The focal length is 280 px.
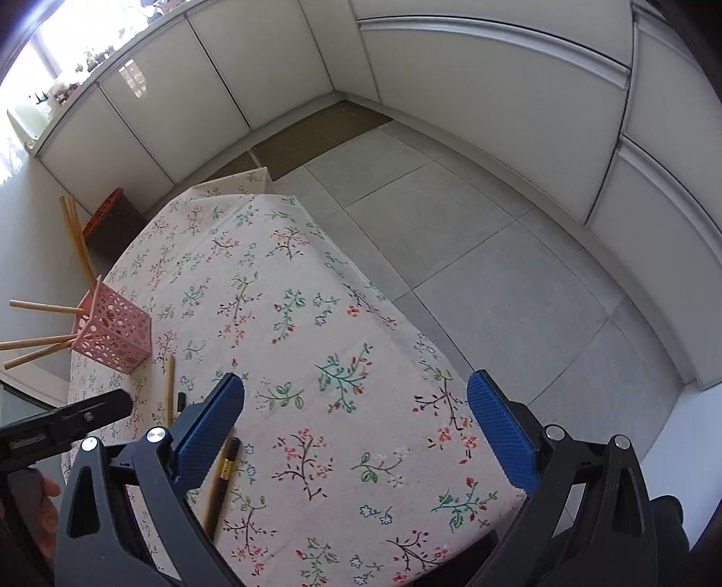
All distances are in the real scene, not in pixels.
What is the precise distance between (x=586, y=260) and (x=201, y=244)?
0.72 metres

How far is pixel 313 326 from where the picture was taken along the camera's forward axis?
0.23 meters

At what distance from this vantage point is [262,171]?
1.676ft

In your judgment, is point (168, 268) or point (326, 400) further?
point (168, 268)

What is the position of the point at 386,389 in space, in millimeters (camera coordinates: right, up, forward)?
(22, -65, 190)

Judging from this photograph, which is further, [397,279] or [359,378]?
[397,279]

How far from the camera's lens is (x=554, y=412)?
0.34m

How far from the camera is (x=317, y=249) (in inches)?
11.33

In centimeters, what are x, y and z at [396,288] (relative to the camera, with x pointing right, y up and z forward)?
(7.9, 2.0, 53.4)

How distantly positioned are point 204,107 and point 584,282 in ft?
4.31

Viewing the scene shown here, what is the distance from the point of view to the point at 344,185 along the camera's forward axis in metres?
0.73

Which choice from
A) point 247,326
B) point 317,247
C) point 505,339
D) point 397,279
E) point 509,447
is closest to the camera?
point 509,447

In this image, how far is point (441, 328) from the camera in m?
0.47

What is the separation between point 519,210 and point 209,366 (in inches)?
25.88

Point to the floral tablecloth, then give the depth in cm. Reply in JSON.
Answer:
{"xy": [315, 316], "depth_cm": 23.6}

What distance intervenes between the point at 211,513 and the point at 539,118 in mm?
692

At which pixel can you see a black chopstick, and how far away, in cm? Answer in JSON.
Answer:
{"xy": [224, 478], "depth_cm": 18.1}

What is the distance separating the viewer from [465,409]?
182 mm

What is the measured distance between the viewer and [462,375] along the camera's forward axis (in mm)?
425
